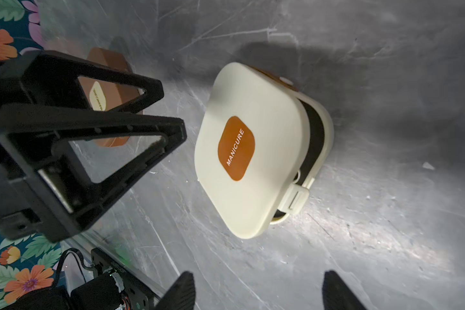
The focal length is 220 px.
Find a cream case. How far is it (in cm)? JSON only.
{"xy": [254, 152], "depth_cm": 14.3}
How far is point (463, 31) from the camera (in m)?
0.121
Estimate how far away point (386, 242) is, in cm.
15.6
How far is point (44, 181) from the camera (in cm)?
9.8
